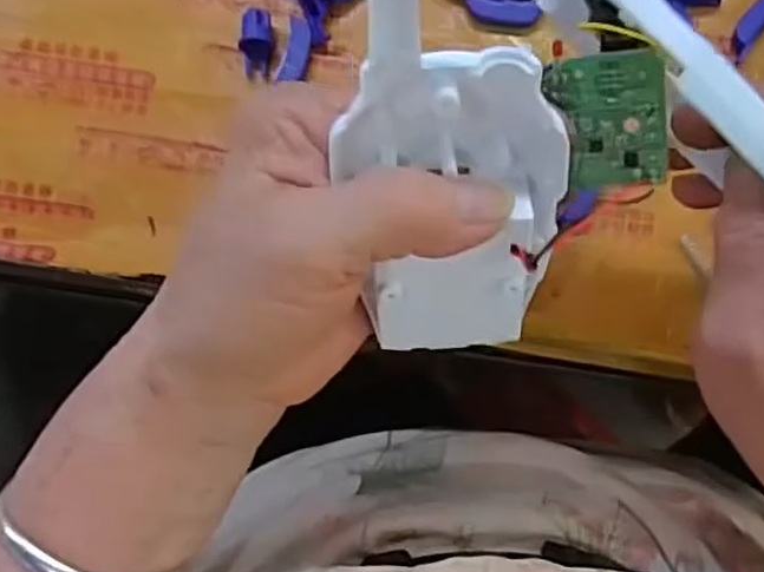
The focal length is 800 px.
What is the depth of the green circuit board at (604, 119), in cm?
23.5
